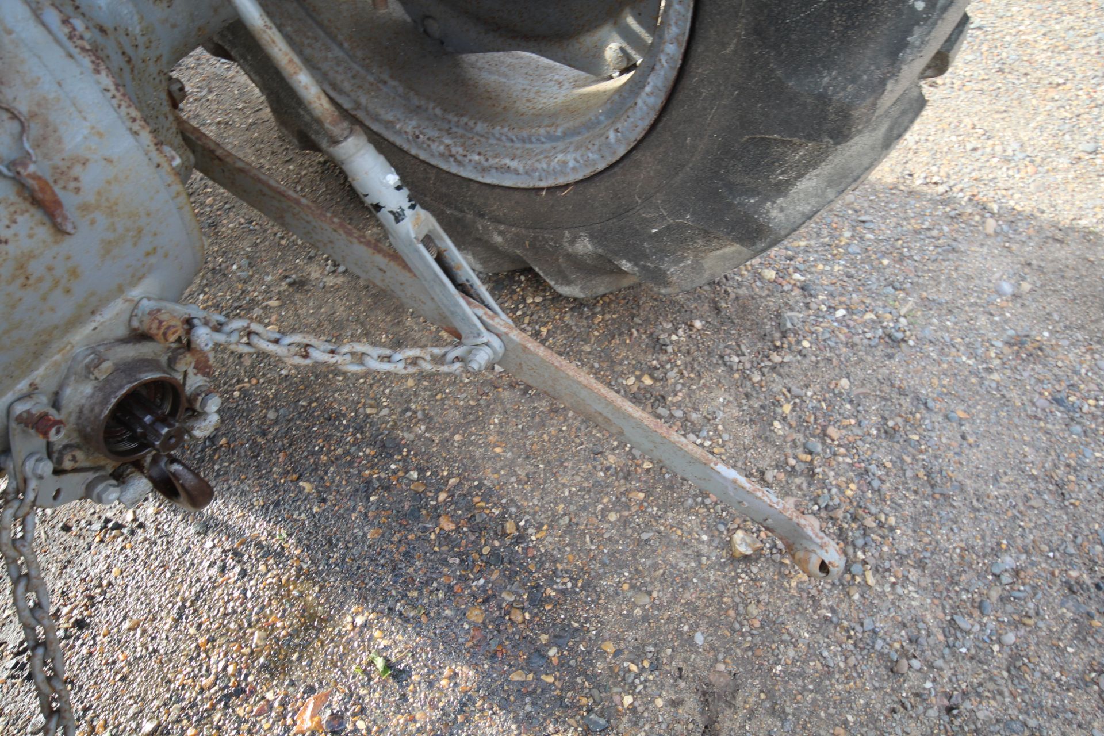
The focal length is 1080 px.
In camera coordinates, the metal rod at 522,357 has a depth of 98.1 centimetres.
